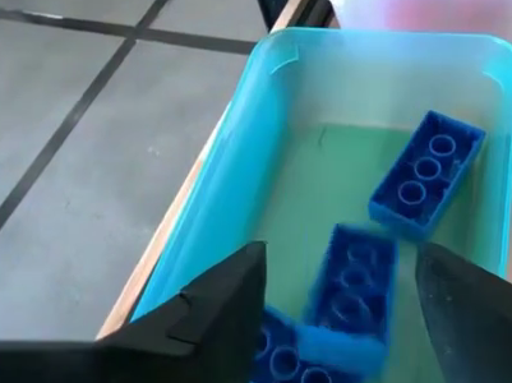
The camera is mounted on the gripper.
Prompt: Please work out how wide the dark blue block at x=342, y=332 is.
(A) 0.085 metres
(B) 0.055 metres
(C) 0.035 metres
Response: C

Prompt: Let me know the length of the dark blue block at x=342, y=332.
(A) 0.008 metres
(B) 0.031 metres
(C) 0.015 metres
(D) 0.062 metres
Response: D

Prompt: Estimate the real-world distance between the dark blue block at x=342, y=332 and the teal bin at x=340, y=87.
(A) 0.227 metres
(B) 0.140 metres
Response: B

